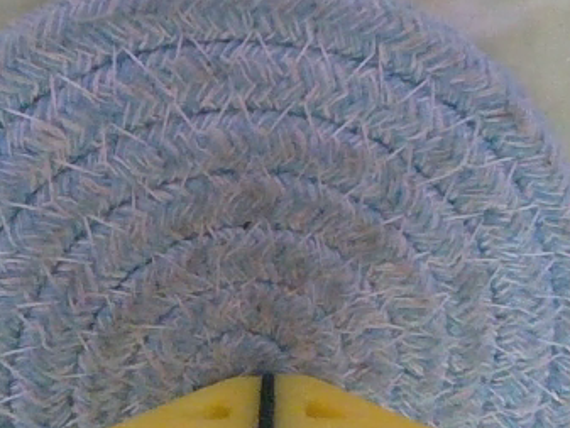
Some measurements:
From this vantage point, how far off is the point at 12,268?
84mm
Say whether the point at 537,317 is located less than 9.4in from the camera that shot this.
Yes
